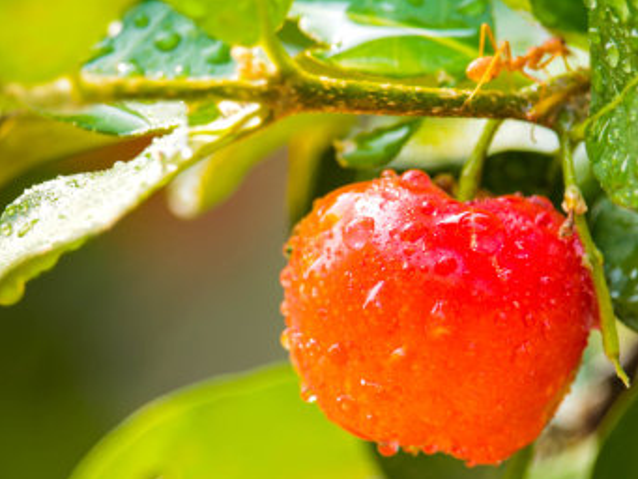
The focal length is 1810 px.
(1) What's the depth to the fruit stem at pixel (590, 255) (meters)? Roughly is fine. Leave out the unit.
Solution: 0.12
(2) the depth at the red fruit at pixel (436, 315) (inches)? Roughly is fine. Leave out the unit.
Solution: 4
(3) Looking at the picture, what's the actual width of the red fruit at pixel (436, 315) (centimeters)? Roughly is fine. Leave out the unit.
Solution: 2
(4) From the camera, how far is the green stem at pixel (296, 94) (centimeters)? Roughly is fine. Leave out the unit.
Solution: 11
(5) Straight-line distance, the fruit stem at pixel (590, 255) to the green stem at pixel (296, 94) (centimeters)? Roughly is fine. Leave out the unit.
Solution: 2
